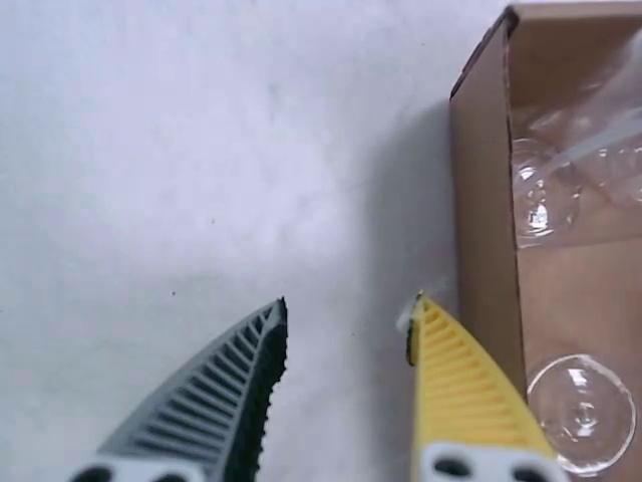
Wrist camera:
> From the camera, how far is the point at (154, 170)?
Measured from the camera, the point at (154, 170) is 6.6 in away.
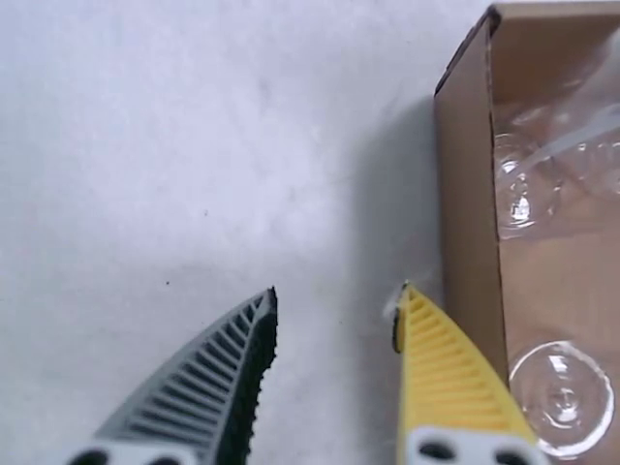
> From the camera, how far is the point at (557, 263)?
Measured from the camera, the point at (557, 263) is 6.5 in away.
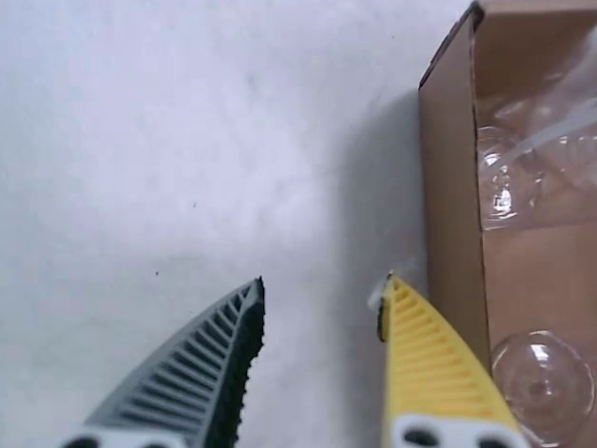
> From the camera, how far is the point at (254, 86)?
Measured from the camera, the point at (254, 86) is 6.6 in away.
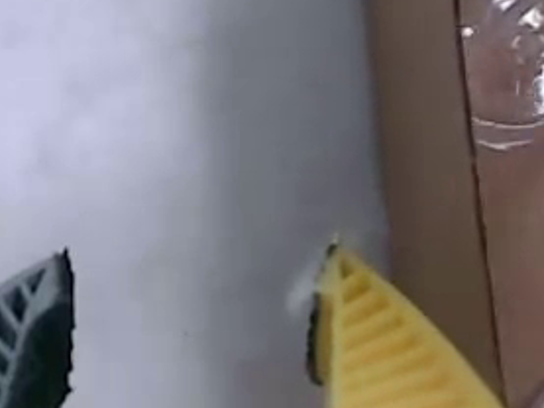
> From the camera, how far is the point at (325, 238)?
Measured from the camera, the point at (325, 238) is 6.8 in away.
